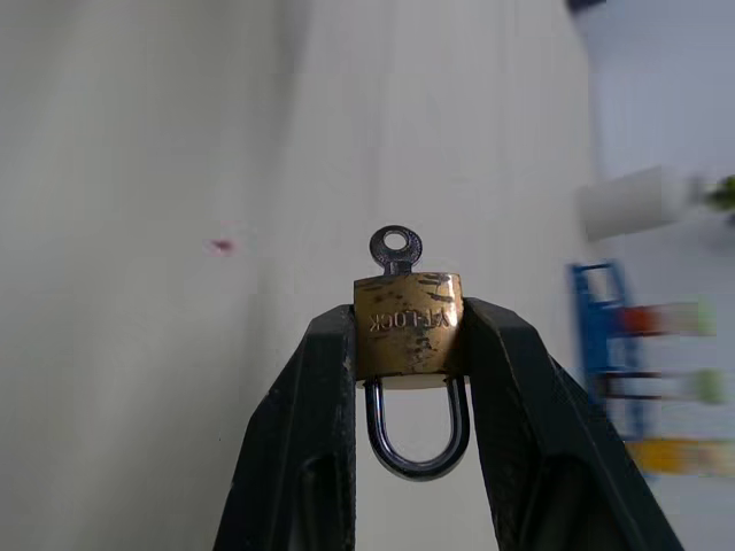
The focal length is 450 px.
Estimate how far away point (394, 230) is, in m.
0.108
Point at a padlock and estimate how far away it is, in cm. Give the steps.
Pixel: (407, 312)
Edge pixels: (403, 228), (417, 479)
Apparent size = √((417 - 403)² + (479 - 228)²) = 251 px
Actual size ≈ 5.4 cm
Distance = focal length · actual size / apparent size = 450 · 5.4 / 251 = 9.7 cm
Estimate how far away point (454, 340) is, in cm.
8.9
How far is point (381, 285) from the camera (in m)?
0.093
